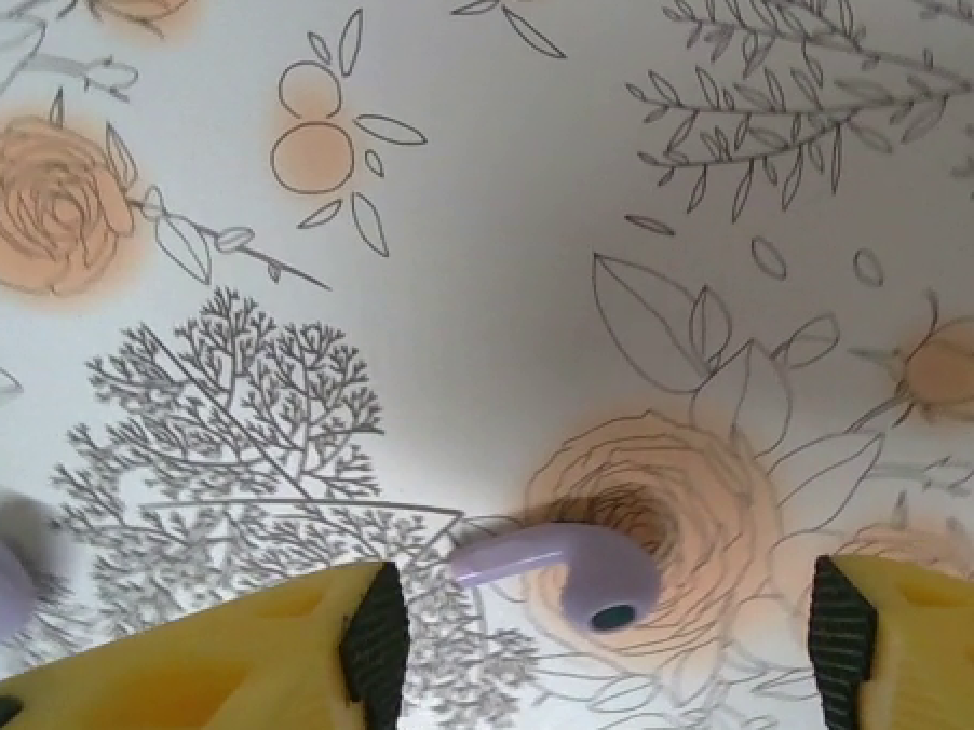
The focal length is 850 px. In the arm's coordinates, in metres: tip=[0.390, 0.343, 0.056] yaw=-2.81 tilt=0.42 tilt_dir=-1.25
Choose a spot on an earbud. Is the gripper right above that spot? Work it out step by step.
Earbud: pixel (605, 564)
Where the gripper would land: (606, 499)
Offset right in the image ≈ 0.000 m
Offset up in the image ≈ -0.009 m
Image right, in the arm's axes = (cos(yaw), sin(yaw)) = (cos(-2.81), sin(-2.81)) = (-0.946, -0.326)
Image up, in the arm's axes = (-sin(yaw), cos(yaw)) = (0.326, -0.946)
Move = offset right * image right + offset up * image up = 0.000 * (-0.946, -0.326) + (-0.009) * (0.326, -0.946) = (-0.003, 0.009) m
Target = tip + move = (0.390, 0.343) + (-0.003, 0.009) = (0.387, 0.352) m
Distance to move = sqrt((-0.003)^2 + 0.009^2) = 0.009 m
Lined up (within 0.02 m)? 0.009 < 0.02, so yes
